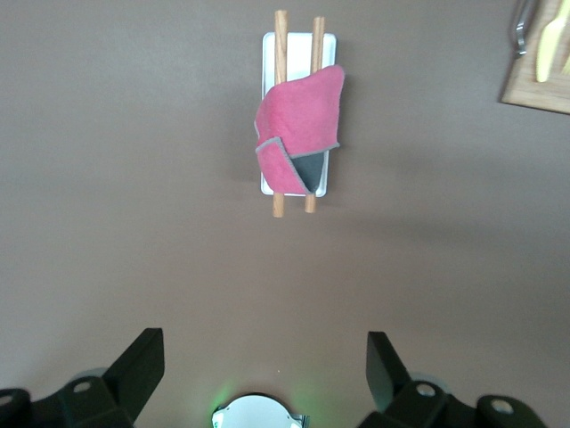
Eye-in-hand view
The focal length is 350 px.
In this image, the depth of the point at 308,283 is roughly 621 mm.
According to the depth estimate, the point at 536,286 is 598 mm from the camera.
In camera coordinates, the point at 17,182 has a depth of 594 mm.
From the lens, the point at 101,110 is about 551 mm away.
